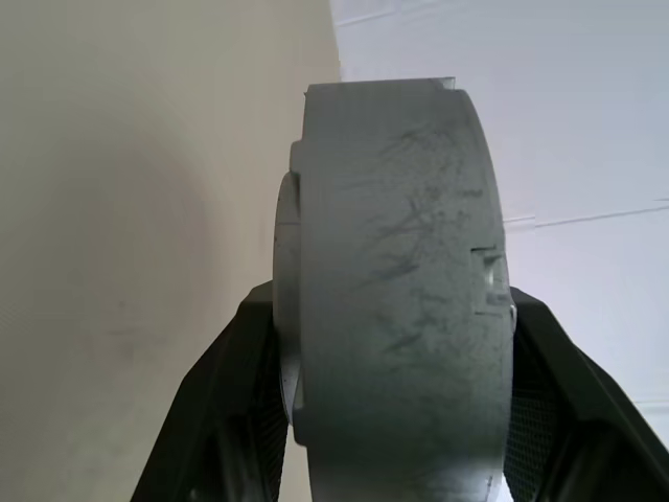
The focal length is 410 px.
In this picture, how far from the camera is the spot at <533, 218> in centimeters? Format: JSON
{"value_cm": 66}

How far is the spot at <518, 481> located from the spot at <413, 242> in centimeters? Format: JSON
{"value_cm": 5}

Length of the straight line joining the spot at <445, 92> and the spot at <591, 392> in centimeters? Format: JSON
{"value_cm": 6}

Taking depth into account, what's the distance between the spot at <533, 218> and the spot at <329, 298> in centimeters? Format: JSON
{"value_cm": 69}

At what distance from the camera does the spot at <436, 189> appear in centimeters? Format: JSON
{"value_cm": 7}

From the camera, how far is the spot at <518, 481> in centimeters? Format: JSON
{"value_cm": 7}

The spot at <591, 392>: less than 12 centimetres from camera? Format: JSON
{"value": true}

